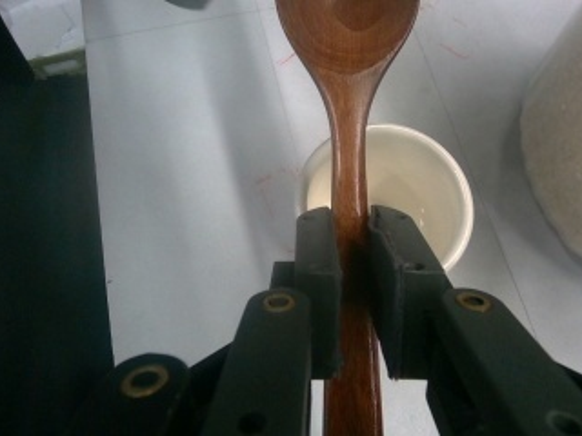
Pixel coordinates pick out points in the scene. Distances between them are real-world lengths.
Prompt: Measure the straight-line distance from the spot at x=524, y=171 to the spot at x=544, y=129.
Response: around 0.045 meters

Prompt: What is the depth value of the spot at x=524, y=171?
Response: around 0.212 meters

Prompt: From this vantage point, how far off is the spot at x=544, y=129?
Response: around 0.172 meters

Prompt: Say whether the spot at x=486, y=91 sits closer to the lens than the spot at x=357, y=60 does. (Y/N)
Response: N

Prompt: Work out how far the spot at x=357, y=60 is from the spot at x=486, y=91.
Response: around 0.174 meters

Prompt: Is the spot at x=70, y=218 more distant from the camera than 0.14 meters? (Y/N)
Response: Y

